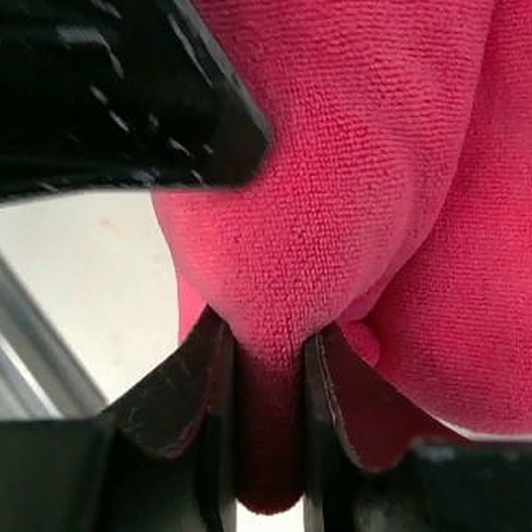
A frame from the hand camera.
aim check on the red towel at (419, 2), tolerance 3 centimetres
no

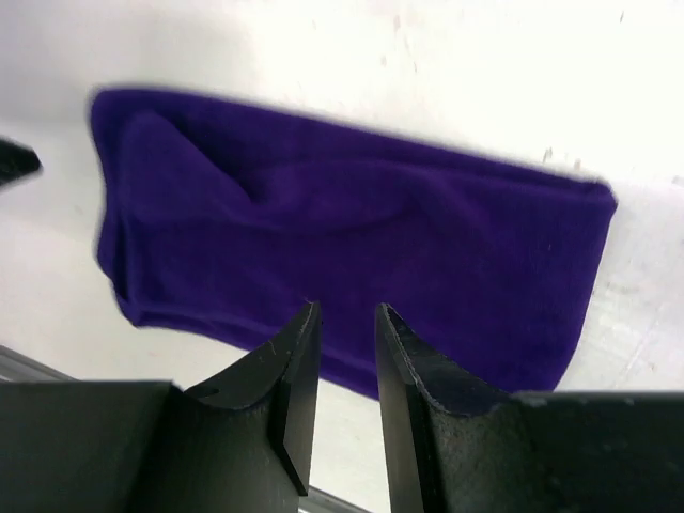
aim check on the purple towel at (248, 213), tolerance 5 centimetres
no

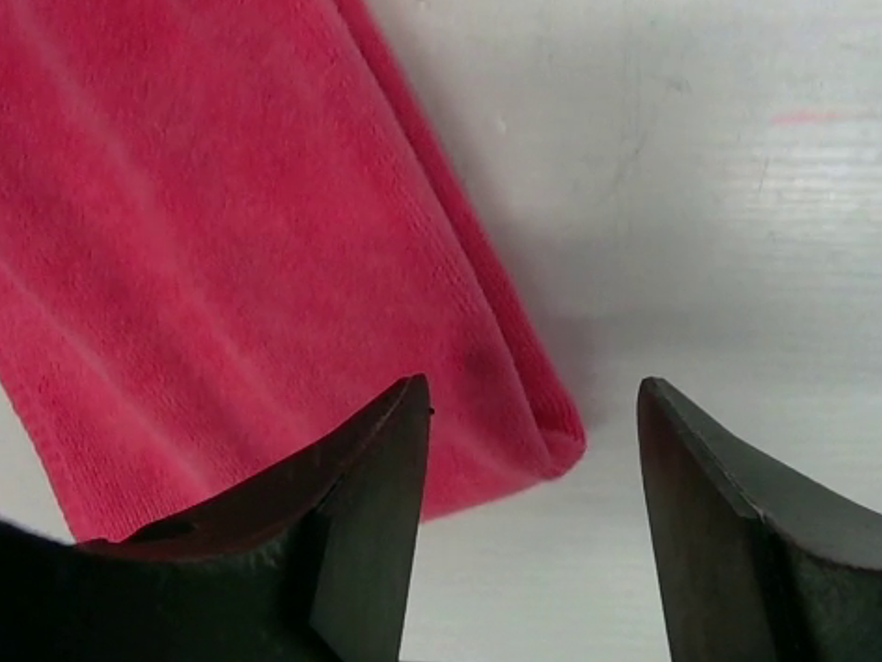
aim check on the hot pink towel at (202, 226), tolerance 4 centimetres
no

